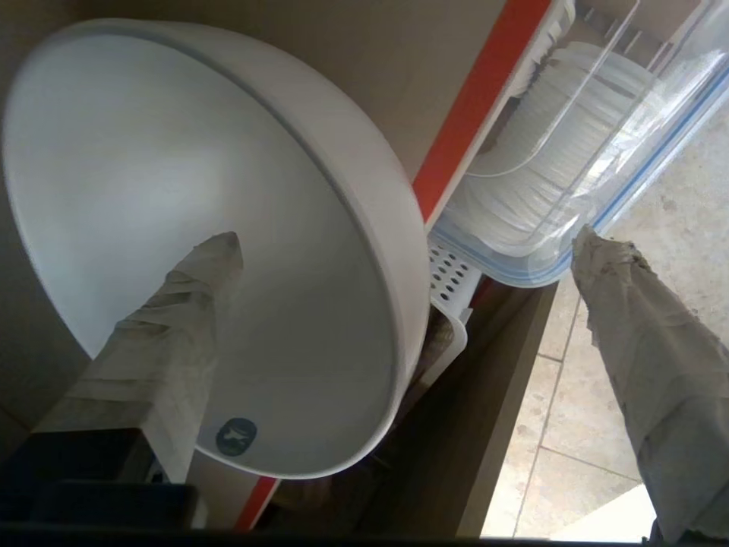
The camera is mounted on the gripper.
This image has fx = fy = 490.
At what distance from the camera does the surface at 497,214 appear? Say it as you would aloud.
fourteen inches

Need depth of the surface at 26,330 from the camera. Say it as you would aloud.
thirteen inches

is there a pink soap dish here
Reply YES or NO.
NO

